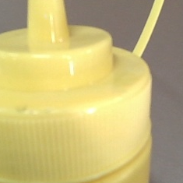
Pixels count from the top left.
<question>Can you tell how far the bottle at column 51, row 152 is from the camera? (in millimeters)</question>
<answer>Around 65mm.</answer>
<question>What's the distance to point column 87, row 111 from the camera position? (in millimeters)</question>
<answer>Point column 87, row 111 sits about 64mm away.</answer>
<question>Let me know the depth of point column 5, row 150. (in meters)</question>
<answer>Maybe 0.065m.</answer>
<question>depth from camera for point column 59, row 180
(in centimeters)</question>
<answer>Its depth is about 6.8cm.</answer>
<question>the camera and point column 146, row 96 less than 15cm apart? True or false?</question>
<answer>true</answer>
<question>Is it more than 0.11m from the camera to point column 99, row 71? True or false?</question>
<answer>false</answer>
